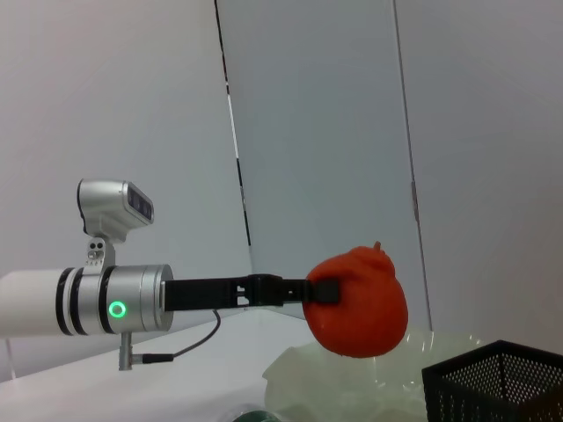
> What's the range from the camera to the surface at column 369, row 128?
A. 679 mm
B. 1275 mm
A
> Depth to the surface at column 327, row 404, please.
A. 59 mm
B. 255 mm
C. 527 mm
D. 123 mm
C
> How far into the scene is the surface at column 124, row 105, counting from the camera?
A. 7619 mm
B. 864 mm
C. 1785 mm
D. 3687 mm
B
> I need to know if the surface at column 411, row 348 is closer than 700 mm to the camera.
A. No
B. Yes
B
